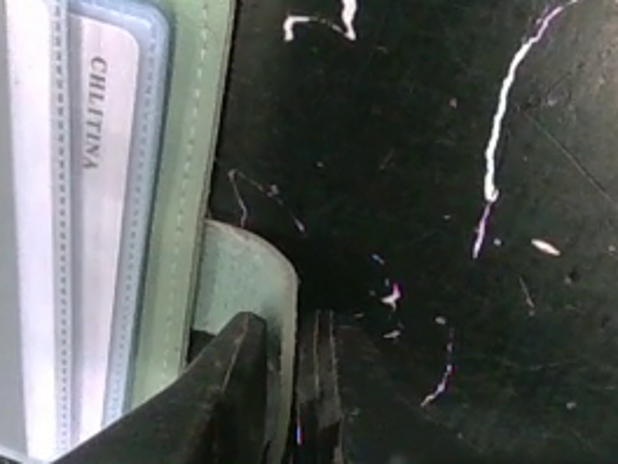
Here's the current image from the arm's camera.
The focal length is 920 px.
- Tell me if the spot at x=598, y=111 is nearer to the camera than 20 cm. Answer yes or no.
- Yes
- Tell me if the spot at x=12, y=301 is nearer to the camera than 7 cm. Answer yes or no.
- No
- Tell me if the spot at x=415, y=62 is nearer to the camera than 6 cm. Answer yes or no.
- No
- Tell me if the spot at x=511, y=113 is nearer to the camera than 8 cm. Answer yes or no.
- No
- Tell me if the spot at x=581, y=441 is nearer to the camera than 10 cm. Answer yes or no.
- No
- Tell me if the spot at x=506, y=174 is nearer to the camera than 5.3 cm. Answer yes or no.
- No
